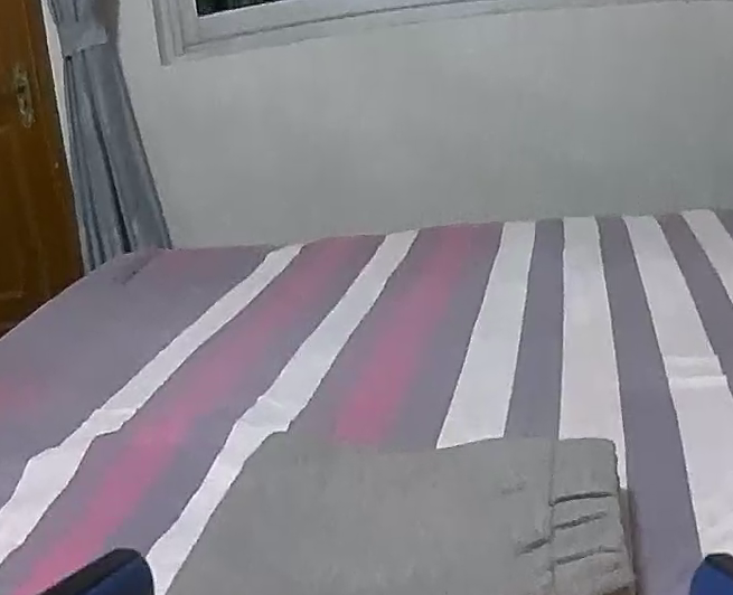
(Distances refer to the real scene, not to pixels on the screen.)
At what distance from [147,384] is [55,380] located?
0.149 m

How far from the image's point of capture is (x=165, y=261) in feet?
4.960

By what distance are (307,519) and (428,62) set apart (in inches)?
66.62

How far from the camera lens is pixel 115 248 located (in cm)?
216.2

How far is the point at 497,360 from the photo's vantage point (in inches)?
33.93

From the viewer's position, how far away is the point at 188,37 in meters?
2.178

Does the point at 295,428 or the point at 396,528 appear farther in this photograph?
the point at 295,428

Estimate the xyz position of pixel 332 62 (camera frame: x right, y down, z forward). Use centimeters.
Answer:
(-9.2, -61.6, 210.9)

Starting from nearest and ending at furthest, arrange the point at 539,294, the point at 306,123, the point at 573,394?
1. the point at 573,394
2. the point at 539,294
3. the point at 306,123

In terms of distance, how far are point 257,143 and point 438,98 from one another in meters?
0.494

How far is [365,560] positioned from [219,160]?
6.060 feet

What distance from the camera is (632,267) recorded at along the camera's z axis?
108.9cm

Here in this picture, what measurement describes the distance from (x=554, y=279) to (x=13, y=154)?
6.013 ft

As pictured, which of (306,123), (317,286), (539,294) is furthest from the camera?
(306,123)

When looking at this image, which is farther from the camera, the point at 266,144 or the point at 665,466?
the point at 266,144

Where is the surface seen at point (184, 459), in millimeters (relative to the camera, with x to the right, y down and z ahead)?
(-171, 148, 749)

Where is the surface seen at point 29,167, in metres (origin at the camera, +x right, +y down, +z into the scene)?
(-1.000, -0.398, 2.307)

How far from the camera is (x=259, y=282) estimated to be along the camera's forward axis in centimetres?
130.9

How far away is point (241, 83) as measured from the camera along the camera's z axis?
2.164 meters

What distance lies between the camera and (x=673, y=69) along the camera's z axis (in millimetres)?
1949

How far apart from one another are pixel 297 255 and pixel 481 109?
0.863m

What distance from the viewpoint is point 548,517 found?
0.495 metres

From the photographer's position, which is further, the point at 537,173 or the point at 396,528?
the point at 537,173
